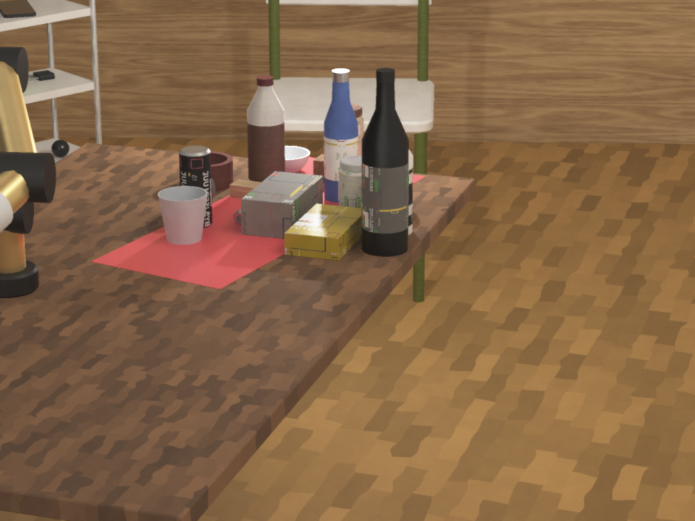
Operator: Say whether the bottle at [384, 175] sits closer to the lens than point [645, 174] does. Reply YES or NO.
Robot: YES.
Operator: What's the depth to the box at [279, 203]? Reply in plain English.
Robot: In this image, the depth of the box at [279, 203] is roughly 3.12 metres.
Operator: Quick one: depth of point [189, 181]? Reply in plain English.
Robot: Point [189, 181] is at a depth of 3.15 metres.
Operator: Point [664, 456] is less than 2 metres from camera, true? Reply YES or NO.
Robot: NO.
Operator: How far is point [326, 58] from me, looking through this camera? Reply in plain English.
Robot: In camera coordinates, point [326, 58] has a depth of 5.88 metres.
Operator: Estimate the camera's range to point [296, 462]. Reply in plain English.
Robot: From the look of it, point [296, 462] is 3.79 metres from the camera.
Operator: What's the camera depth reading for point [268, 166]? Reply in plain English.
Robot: The depth of point [268, 166] is 3.37 metres.
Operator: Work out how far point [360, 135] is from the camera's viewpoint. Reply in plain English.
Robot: Along the camera's viewing axis, point [360, 135] is 3.45 metres out.
